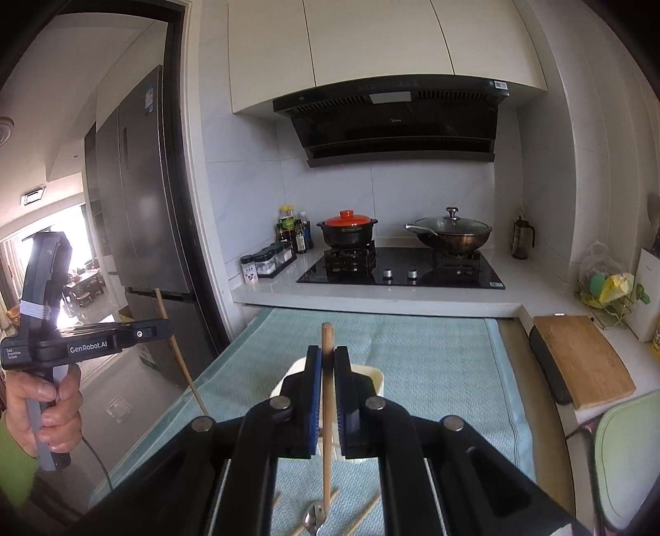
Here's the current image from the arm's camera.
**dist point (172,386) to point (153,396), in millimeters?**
Around 180 mm.

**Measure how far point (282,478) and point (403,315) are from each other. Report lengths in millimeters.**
Around 550 mm.

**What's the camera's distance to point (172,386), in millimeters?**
Around 1469 mm.

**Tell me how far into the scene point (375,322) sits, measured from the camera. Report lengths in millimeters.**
Around 712 mm.

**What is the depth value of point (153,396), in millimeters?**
Around 1378 mm.

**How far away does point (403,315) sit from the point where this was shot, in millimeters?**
Around 722 mm.

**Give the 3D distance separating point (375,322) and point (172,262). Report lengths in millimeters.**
Around 811 mm.

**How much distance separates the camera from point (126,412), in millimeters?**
Around 1213 mm.

